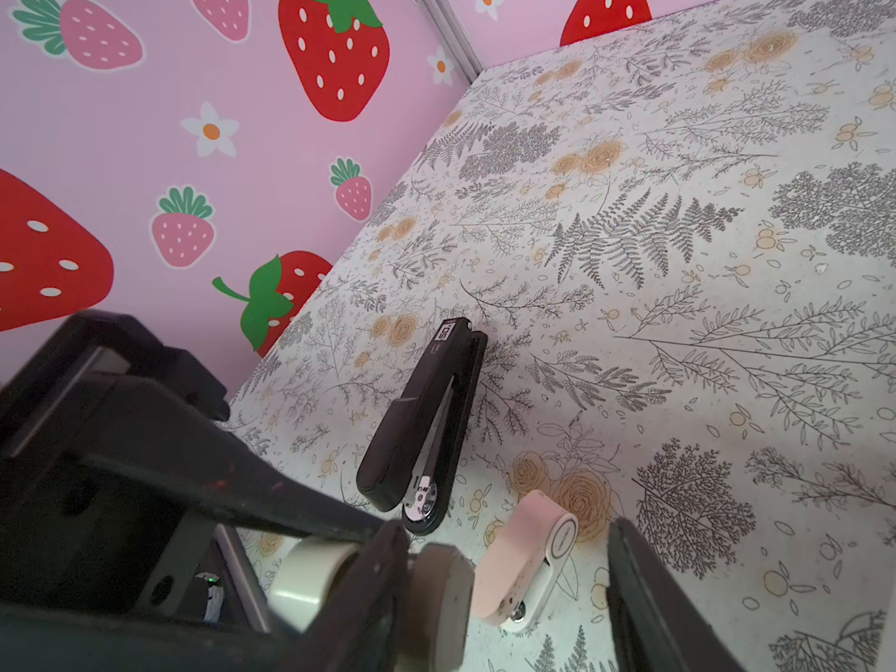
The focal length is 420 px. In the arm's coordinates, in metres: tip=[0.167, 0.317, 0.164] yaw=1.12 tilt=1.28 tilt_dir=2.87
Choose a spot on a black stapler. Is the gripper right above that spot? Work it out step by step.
Black stapler: pixel (413, 452)
Spot straight below the gripper: (673, 635)
Error right in the picture ≈ -0.135 m
Error up in the picture ≈ 0.099 m
Picture right, in the arm's axes = (cos(yaw), sin(yaw)) = (cos(1.12), sin(1.12)) = (0.436, 0.900)
Picture up, in the arm's axes = (-sin(yaw), cos(yaw)) = (-0.900, 0.436)
Move = error right × picture right + error up × picture up = -0.135 × (0.436, 0.900) + 0.099 × (-0.900, 0.436) = (-0.148, -0.078) m
Goal = tip + move = (0.167, 0.317) + (-0.148, -0.078) = (0.019, 0.239) m
Distance to move = √((-0.148)² + (-0.078)²) = 0.167 m
Lined up (within 0.02 m)? 0.167 ≥ 0.02, so no
